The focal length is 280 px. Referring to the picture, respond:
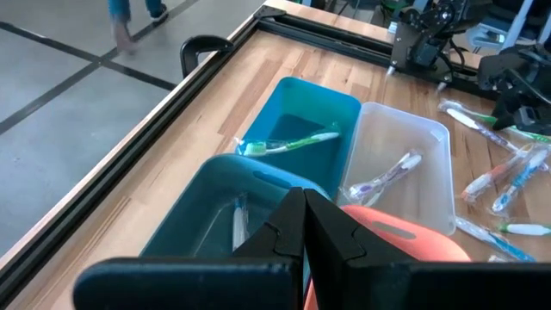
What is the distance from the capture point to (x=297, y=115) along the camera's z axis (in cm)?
46.7

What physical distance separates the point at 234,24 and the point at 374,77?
209.9 cm

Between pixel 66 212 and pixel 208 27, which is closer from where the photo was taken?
pixel 66 212

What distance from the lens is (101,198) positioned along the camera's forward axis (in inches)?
13.23

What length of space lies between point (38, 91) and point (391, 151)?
6.536 ft

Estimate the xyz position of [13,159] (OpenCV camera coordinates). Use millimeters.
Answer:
(-1244, 13, 1301)

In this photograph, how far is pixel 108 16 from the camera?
2.225m

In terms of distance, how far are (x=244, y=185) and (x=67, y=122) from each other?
159.4cm

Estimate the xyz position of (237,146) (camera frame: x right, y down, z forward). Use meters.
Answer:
(-0.047, -0.012, 0.326)

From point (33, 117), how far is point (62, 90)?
9.42 inches

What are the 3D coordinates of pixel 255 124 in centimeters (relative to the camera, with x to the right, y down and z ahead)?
(-2.9, -4.3, 37.1)

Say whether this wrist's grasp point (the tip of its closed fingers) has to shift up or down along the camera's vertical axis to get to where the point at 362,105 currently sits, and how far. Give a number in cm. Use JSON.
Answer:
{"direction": "up", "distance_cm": 9.3}

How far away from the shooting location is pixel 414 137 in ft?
1.398

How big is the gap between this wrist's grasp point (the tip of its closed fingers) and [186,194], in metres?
0.194

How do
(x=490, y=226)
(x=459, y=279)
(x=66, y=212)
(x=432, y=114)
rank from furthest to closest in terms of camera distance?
(x=432, y=114)
(x=490, y=226)
(x=66, y=212)
(x=459, y=279)

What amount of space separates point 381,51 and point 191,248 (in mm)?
567

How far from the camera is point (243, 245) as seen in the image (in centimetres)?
6.4

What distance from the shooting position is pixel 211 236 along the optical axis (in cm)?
32.0

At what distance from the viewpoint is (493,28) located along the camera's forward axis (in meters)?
1.726

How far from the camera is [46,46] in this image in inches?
74.37

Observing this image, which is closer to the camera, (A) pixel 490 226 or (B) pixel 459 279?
(B) pixel 459 279

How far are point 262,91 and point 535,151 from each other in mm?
491

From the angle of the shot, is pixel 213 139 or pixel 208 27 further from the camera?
pixel 208 27

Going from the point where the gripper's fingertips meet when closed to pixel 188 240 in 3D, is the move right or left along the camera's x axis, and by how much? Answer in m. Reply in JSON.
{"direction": "left", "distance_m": 0.106}

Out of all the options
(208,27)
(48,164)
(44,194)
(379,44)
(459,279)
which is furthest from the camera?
(208,27)

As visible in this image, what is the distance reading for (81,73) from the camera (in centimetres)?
175.1

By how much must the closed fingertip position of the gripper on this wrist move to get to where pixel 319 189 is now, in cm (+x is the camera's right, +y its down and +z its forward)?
(3.4, 1.5, 17.9)
